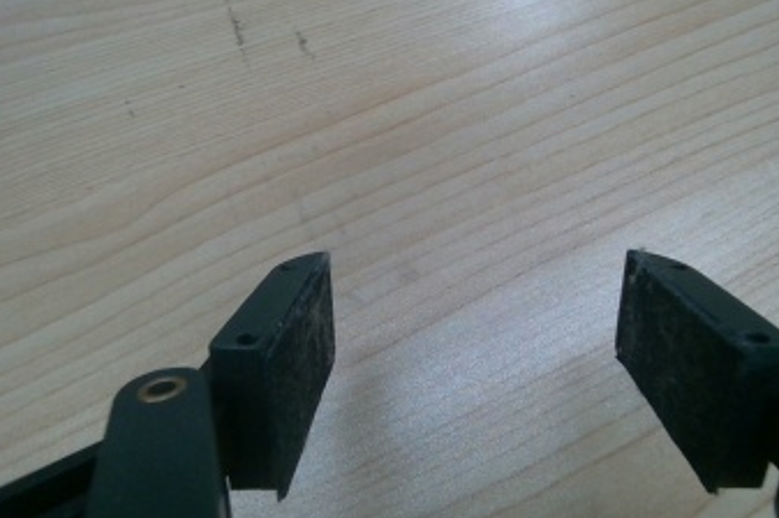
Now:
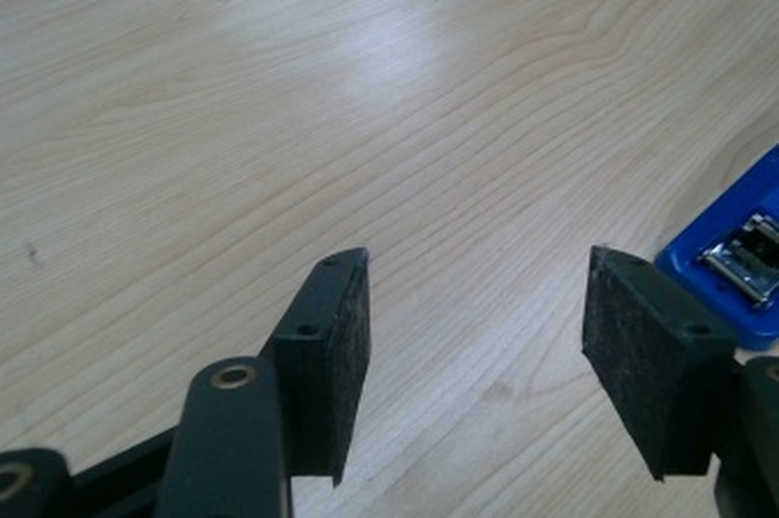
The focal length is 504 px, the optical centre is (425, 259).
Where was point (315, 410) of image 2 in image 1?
on the gripper
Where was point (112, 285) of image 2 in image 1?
[390, 88]
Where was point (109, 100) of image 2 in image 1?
out of view
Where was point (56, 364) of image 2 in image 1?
[333, 158]
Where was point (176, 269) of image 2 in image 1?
[463, 84]
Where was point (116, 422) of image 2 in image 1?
[401, 231]
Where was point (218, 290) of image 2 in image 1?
[514, 114]
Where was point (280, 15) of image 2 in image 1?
out of view
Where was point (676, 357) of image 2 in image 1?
on the gripper
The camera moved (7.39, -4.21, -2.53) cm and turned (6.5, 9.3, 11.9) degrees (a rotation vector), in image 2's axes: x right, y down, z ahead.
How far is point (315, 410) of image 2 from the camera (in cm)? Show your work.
Same point in image 1: it moves with the camera, so can't triangulate
Estimated depth ≈ 7.4 cm
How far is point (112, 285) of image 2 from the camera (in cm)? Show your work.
Same point in image 1: (390, 88)
Lens distortion: small
Without the rotation = (390, 88) rotated by (-6.5, -9.3, -11.9) degrees = (280, 165)
Disparity in x = 280 − 112 = 168 px
Pixels from centre = 280 − 425 = -145 px
Depth = (focal length × move right − pixels from centre × move ahead) / disparity = (504 × 7.39 − (-145) × (-2.53)) / 168 = (3724.56 − 366.85) / 168 = 3357.71 / 168 = 20.0 cm
